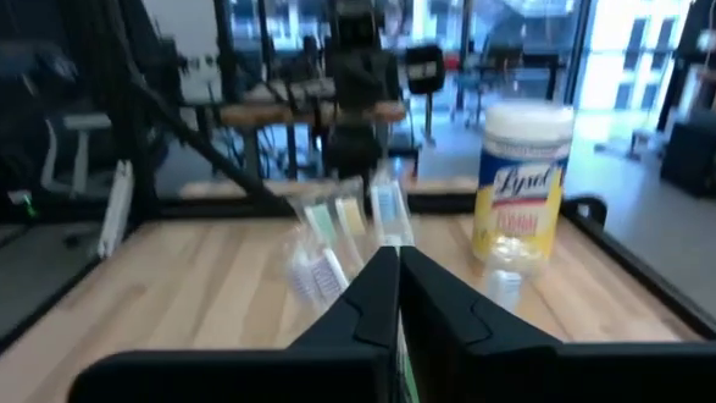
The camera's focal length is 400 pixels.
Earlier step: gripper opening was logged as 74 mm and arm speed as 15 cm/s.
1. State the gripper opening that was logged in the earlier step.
The gripper opening was logged as 74 mm.
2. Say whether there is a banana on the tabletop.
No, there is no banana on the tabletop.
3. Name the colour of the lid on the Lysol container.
White
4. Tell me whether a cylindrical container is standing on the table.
Yes, it is.
5. how far is the spot at <571, 205> from the spot at <338, 232> in real life
A rough figure will do.
~0.5m
